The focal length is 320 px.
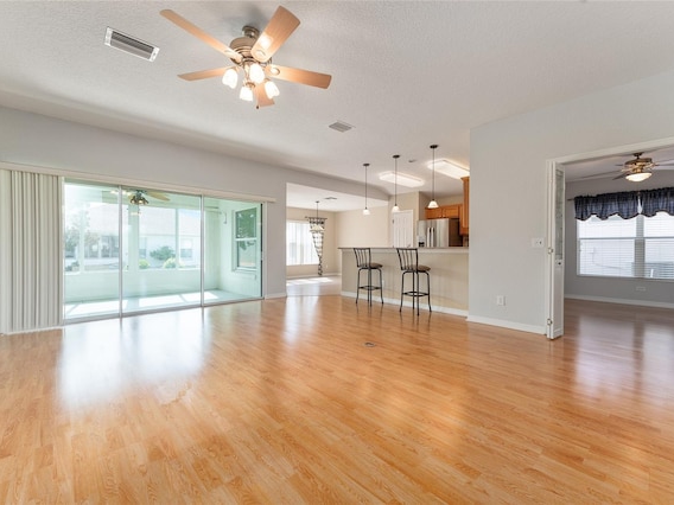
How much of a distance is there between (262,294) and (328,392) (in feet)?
15.0

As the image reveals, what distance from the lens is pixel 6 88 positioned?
350cm

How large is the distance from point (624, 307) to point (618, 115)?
421 cm

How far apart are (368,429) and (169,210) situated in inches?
204

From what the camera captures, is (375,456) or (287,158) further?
(287,158)

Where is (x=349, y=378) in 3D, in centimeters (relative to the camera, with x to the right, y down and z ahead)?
(11, 107, 268)

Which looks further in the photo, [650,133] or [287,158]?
[287,158]

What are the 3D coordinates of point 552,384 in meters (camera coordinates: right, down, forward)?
(1.75, 1.07, 2.56)

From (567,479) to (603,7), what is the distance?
3106 mm

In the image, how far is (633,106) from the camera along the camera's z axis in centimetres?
337

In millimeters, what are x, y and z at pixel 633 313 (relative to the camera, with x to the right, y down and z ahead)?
(5019, 1038, 5355)

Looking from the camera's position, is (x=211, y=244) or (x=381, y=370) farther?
(x=211, y=244)

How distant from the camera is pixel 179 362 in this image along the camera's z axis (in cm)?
305

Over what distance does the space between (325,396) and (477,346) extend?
6.66 ft

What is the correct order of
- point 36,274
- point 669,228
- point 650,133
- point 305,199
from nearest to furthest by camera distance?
point 650,133 → point 36,274 → point 669,228 → point 305,199

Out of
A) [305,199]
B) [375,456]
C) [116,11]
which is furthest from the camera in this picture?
[305,199]

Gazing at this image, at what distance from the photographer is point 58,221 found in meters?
4.32

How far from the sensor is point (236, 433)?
1895 mm

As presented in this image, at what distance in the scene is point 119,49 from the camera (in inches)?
111

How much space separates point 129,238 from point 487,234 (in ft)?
18.3

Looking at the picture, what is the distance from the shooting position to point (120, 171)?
4879 mm

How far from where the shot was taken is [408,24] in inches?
98.1

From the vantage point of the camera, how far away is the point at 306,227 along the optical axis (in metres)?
12.0
